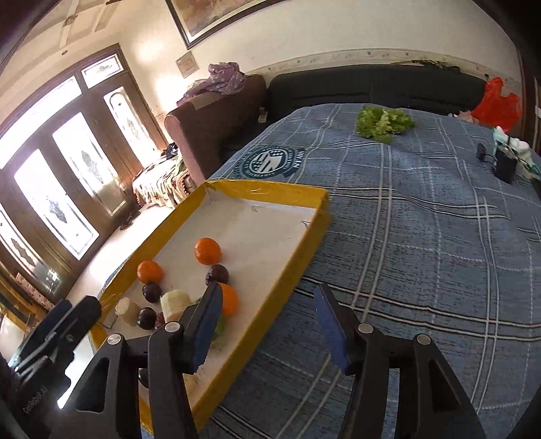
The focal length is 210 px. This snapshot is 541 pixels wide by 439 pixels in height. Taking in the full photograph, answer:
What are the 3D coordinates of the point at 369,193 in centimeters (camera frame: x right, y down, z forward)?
(14.3, -5.5, 26.1)

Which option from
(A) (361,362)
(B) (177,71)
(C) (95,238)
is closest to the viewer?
(A) (361,362)

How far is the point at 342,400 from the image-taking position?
0.12 m

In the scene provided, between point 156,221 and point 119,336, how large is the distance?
2.33m

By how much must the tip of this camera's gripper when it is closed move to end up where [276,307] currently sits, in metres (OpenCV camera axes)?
(0.007, 0.029, 0.046)

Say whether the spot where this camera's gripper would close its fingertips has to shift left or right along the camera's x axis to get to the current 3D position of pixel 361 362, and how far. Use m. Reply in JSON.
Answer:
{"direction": "right", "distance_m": 0.032}

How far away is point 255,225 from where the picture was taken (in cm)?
29.0

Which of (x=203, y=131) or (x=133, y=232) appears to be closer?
(x=203, y=131)

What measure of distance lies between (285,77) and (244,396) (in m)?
1.82

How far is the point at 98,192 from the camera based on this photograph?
215.4cm

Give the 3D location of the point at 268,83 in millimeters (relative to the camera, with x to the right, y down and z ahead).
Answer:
(11, -1380, 1549)

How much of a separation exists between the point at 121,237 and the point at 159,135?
5.662ft

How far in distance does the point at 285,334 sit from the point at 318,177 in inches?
9.82

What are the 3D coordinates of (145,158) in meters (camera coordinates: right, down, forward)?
(-1.887, -1.156, 2.654)

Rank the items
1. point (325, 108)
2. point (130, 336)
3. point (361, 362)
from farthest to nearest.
point (325, 108), point (130, 336), point (361, 362)

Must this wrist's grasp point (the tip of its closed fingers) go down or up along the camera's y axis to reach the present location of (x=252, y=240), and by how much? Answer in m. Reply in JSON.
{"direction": "up", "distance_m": 0.027}

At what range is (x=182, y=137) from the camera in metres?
1.16

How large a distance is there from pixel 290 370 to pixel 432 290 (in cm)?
15.4

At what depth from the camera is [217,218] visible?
32.6 cm

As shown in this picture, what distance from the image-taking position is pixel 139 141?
2.51 meters

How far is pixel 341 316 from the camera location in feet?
0.27

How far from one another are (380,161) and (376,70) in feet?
4.11

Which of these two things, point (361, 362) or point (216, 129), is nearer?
point (361, 362)

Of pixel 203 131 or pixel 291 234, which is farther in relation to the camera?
pixel 203 131

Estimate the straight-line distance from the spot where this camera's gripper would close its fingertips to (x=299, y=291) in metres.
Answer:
0.08

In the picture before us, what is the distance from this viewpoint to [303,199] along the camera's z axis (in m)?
0.27

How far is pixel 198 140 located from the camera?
1.23m
